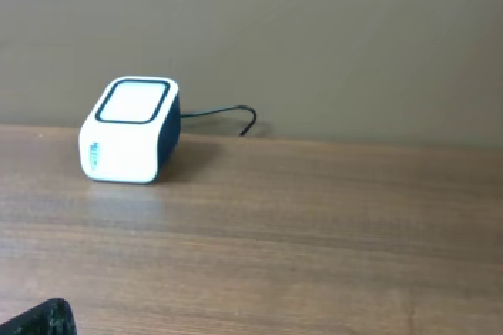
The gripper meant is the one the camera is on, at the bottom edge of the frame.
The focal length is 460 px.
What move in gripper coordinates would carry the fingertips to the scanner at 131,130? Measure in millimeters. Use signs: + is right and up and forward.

[-183, -116, 393]

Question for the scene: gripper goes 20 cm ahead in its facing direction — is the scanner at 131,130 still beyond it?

Yes

